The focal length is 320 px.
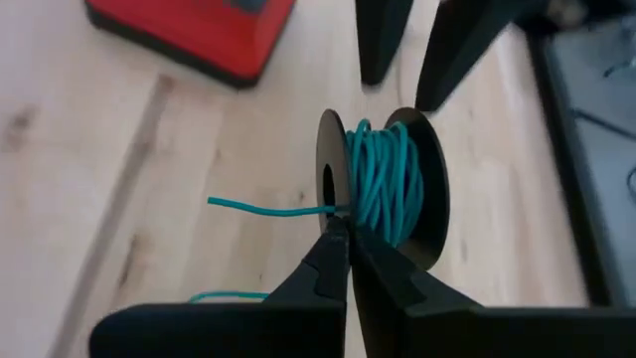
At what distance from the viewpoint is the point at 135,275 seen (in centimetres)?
15.7

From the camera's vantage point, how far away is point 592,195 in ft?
0.96

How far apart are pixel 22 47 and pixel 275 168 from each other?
15.5 centimetres

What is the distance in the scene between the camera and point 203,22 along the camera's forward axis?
18.2 centimetres

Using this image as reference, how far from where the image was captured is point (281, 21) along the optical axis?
23.4 centimetres

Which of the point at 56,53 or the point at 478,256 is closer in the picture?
the point at 56,53

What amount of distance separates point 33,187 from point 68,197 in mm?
15

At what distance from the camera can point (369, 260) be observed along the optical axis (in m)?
0.08

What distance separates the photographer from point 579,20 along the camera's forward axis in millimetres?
162

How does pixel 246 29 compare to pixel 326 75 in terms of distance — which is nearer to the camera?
pixel 246 29

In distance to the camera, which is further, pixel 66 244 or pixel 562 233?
pixel 562 233

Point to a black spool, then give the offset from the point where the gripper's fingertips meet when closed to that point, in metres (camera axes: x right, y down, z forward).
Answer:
(383,189), offset (0.013, -0.015, 0.013)

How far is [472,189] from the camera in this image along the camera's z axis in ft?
0.86

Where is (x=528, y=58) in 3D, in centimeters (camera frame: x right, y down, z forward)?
(24.7, -14.5, 37.7)

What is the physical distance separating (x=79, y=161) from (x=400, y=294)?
17.9 centimetres

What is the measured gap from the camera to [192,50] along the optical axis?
0.651ft

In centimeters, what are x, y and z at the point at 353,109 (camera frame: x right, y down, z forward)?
(2.6, -5.4, 24.7)

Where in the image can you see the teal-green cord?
(268, 210)

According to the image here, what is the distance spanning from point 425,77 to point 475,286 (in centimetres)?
16.1
